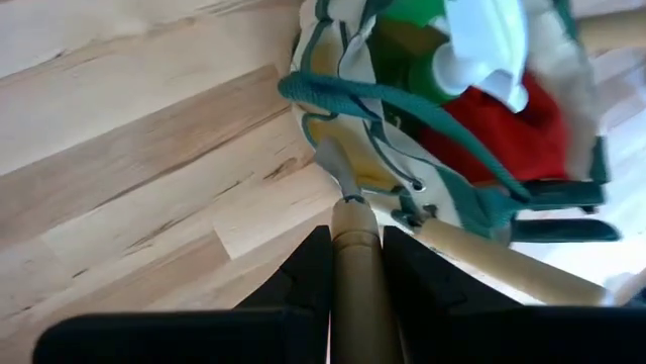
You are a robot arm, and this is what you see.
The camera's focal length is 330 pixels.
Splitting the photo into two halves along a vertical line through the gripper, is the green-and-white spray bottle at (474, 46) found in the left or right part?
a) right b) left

a

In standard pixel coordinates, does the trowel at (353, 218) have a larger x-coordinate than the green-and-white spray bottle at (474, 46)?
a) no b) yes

a

